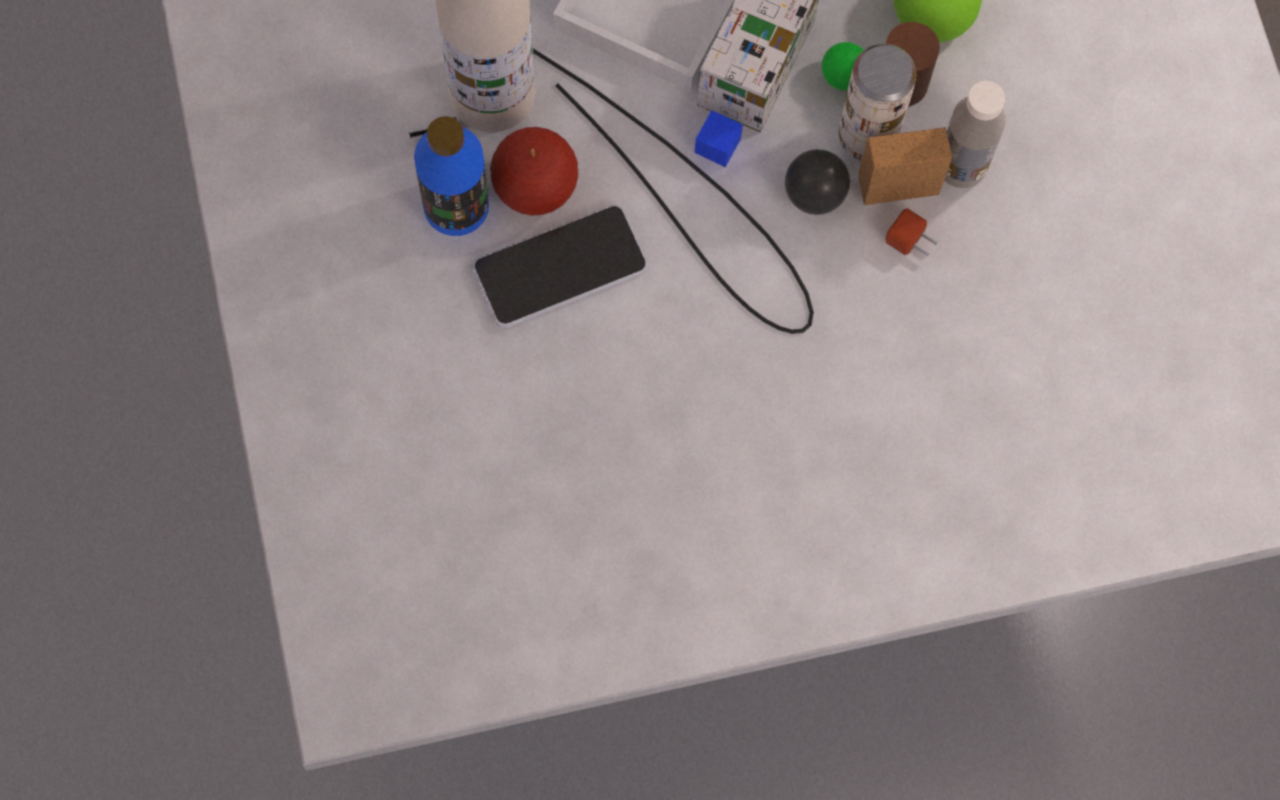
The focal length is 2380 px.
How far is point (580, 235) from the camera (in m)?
2.064
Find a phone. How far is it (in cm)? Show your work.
Position in the image: (559, 266)
Edges: (484, 296), (635, 236)
Apparent size = √((635 - 484)² + (296 - 236)²) = 162 px
True size ≈ 14.2 cm
Distance from the camera = focal length × true size / apparent size = 2380 × 14.2 / 162 = 208.6 cm
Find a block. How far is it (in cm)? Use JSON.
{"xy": [718, 138], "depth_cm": 206.9}
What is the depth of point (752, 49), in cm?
204.3
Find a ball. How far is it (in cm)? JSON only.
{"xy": [840, 64], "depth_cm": 208.1}
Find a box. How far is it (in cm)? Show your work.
Position in the image: (904, 166)
Edges: (859, 172), (951, 159)
Apparent size = √((951 - 859)² + (172 - 159)²) = 93 px
True size ≈ 8.1 cm
Distance from the camera = focal length × true size / apparent size = 2380 × 8.1 / 93 = 207.3 cm
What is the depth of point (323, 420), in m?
2.018
